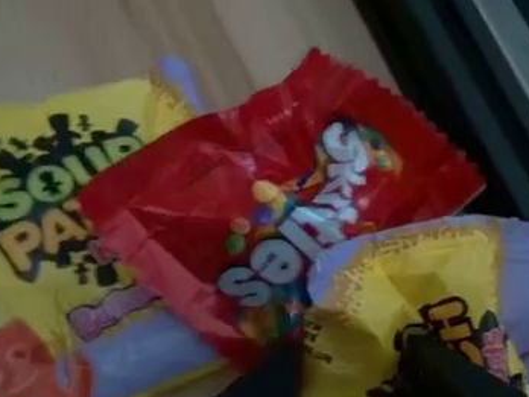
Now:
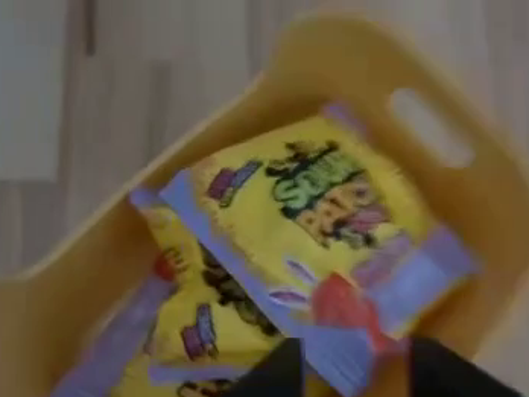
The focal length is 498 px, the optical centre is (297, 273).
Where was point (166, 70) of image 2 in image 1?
out of view
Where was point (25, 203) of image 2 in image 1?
out of view
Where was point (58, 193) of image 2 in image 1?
out of view
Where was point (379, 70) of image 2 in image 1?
out of view
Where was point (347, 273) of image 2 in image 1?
moved
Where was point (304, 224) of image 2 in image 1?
moved
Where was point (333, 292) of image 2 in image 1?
moved
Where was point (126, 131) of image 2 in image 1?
out of view
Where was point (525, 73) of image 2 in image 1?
out of view
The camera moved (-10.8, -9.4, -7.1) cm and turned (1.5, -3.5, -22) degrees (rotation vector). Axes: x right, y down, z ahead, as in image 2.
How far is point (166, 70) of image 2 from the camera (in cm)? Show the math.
Match in image 1: out of view, so can't triangulate
Estimated depth ≈ 19.4 cm
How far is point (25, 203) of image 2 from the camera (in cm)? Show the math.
Match in image 1: out of view, so can't triangulate
Estimated depth ≈ 17.4 cm
